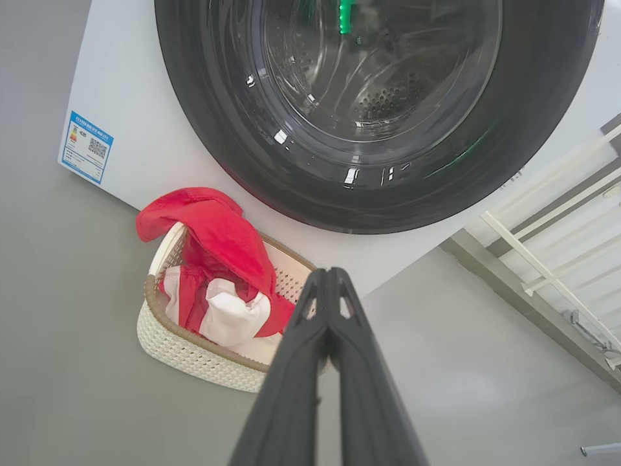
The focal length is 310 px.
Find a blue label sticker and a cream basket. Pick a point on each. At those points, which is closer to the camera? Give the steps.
Blue label sticker: at (87, 147), depth ≈ 49.6 cm
Cream basket: at (173, 345), depth ≈ 40.7 cm
Compare the depths: 40.7 < 49.6
Closer to the camera: cream basket
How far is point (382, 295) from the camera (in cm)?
97.6
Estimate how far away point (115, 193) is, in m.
0.551
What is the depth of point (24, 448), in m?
0.327
